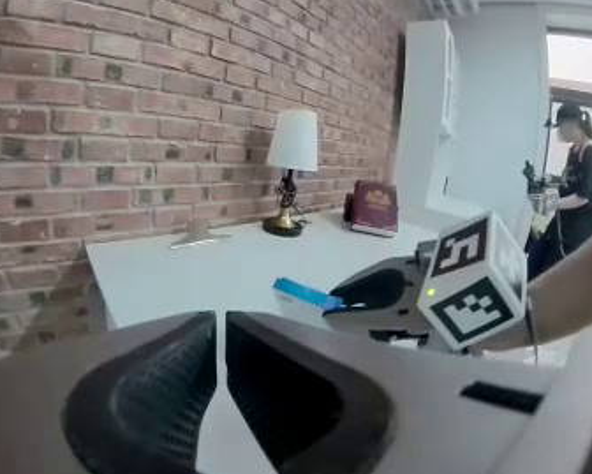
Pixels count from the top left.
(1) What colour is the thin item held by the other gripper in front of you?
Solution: The thin item held by the other gripper is blue.
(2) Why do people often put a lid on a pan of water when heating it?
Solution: A lid traps heat, so the water boils faster.
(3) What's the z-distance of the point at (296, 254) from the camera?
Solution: 0.729 m, roughly.
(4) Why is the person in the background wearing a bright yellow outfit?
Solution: Their outfit is dark, not yellow.
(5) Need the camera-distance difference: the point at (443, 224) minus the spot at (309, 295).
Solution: 1.265 m farther.
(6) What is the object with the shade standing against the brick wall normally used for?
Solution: It is a lamp, normally used to light up a room or desk.
